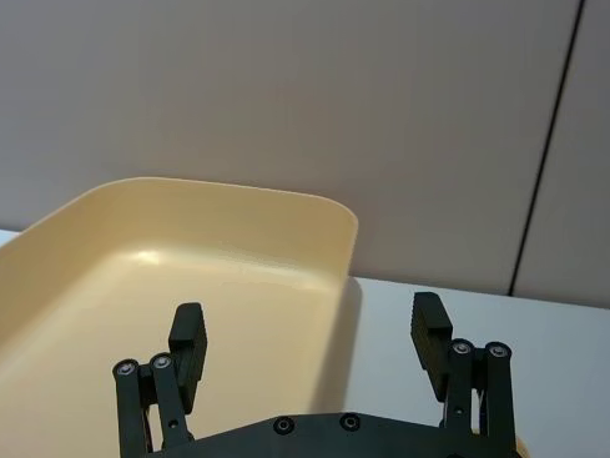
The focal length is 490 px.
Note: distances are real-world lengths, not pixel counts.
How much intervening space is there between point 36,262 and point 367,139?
28.2 centimetres

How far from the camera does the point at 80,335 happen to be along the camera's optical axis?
390 millimetres

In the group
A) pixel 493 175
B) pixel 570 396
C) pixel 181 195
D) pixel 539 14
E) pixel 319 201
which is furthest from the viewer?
pixel 181 195

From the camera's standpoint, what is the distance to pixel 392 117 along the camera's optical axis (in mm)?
385

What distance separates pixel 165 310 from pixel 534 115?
0.330 metres

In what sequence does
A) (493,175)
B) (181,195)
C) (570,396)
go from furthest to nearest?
1. (181,195)
2. (493,175)
3. (570,396)

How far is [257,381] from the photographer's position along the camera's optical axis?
1.166ft

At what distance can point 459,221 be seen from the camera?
1.384 feet

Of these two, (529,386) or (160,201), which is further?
(160,201)

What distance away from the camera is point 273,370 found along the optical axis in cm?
36.4

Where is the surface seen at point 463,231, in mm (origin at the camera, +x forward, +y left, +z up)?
(426, -136, -2)

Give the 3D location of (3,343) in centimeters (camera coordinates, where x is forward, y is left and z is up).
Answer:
(35.8, 22.2, -8.4)

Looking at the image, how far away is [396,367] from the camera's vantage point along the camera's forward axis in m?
0.369

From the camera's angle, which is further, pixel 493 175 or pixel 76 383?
pixel 493 175

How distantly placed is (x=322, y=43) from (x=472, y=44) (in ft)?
0.354

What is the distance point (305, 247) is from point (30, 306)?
22.9 cm

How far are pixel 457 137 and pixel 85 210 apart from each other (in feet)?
1.052

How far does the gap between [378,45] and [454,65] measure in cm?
5.7

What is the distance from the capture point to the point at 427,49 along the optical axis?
13.87 inches

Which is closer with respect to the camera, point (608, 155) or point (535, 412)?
point (535, 412)

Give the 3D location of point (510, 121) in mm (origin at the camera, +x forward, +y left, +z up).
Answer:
(367, -155, 81)

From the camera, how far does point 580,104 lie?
0.350 m

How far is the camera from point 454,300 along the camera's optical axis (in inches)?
17.15
